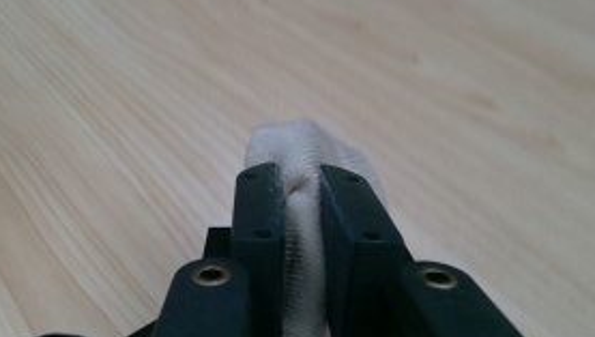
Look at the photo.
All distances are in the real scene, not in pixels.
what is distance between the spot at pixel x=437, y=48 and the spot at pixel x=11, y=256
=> About 24.4 centimeters apart.
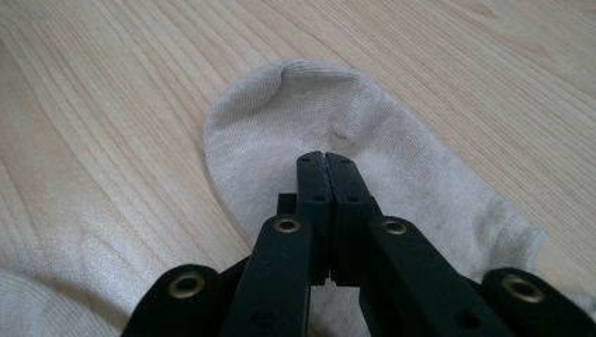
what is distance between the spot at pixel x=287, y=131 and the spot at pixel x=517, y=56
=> About 13.9 centimeters apart.
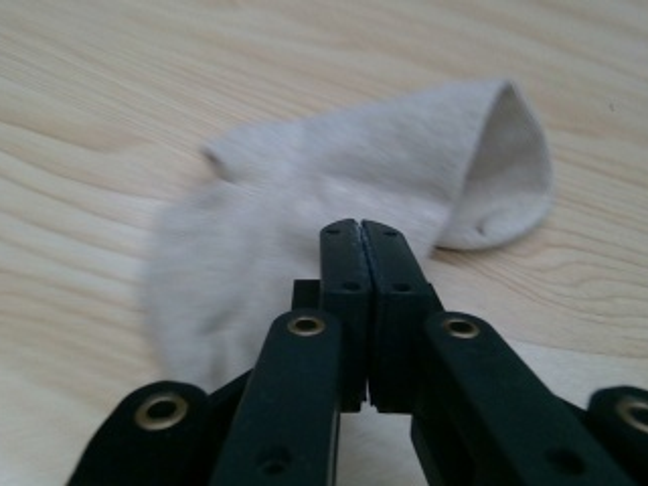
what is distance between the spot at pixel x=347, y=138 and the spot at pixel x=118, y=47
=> About 11.1 centimeters apart.
